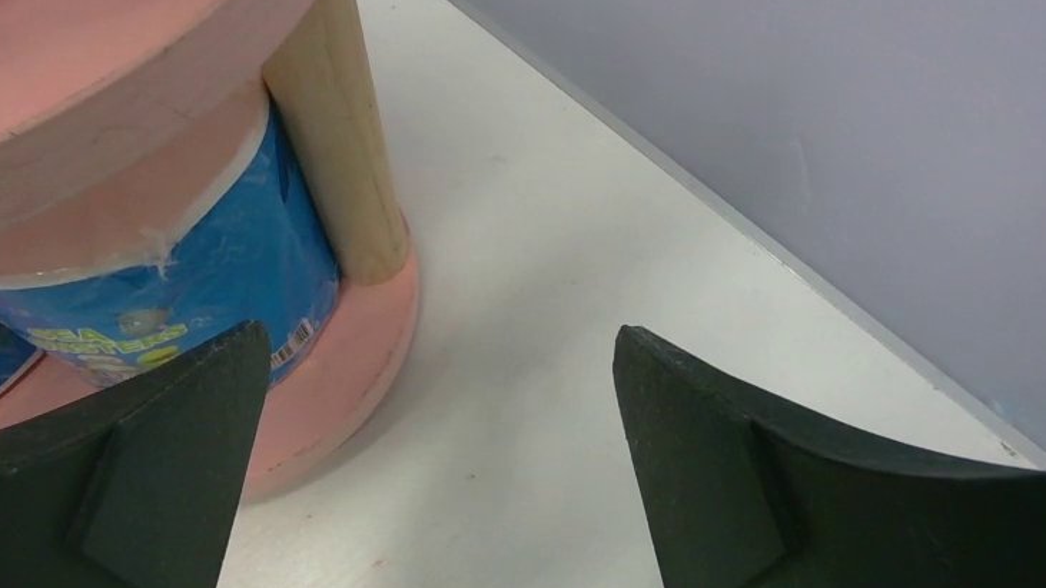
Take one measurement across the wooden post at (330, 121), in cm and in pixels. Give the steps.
Real size: about 2.9 cm
Endpoints: (288, 131), (378, 111)
Apparent size = sqrt((378 - 288)^2 + (131 - 111)^2) = 92 px
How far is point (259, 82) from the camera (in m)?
0.17
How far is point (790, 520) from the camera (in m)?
0.07
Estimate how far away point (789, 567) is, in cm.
7.4
